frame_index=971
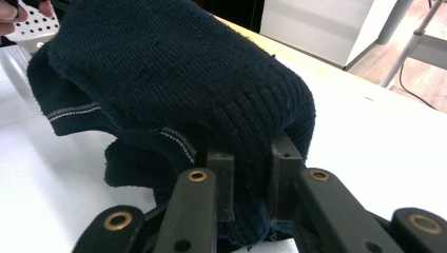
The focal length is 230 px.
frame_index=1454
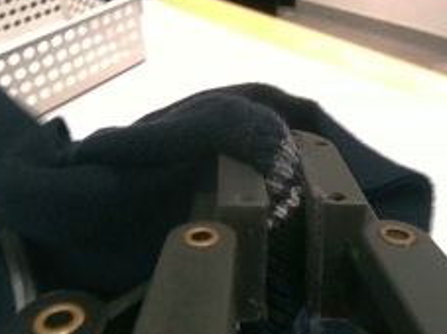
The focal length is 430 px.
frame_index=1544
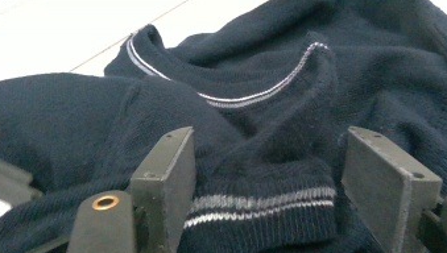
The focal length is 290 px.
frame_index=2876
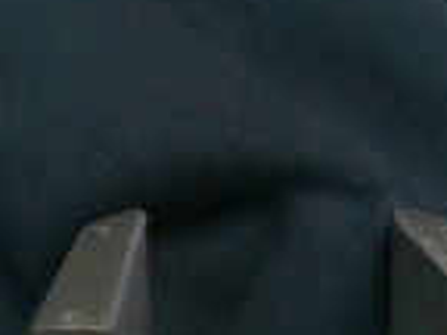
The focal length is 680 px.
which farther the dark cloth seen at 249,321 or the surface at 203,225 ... the surface at 203,225
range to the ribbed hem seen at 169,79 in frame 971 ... 9.7 cm
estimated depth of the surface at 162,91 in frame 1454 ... 46.7 cm
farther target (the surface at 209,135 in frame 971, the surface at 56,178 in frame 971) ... the surface at 56,178 in frame 971
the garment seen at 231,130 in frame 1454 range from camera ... 9.9 cm
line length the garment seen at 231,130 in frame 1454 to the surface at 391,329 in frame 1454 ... 5.4 cm
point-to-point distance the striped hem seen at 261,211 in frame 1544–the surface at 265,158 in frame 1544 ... 3.6 cm
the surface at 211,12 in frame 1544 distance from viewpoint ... 33.8 cm
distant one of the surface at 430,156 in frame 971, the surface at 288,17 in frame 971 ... the surface at 288,17 in frame 971
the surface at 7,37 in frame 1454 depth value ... 57.0 cm
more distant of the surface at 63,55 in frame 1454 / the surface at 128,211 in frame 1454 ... the surface at 63,55 in frame 1454
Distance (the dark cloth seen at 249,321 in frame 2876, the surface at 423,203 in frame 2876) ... 5.1 cm
